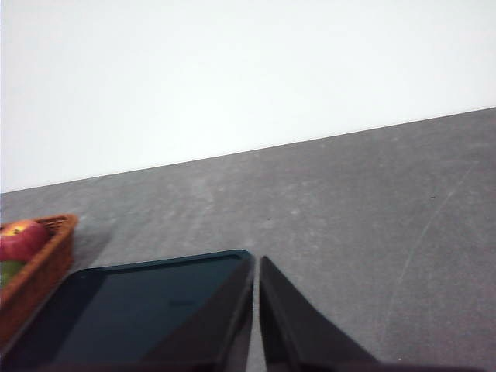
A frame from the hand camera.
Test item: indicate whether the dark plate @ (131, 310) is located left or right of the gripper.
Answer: Left
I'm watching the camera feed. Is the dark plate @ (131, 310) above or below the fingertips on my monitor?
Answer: Below
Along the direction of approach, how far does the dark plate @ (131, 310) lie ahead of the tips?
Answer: 8.7 inches
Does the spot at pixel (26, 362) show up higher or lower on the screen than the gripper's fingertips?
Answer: Lower
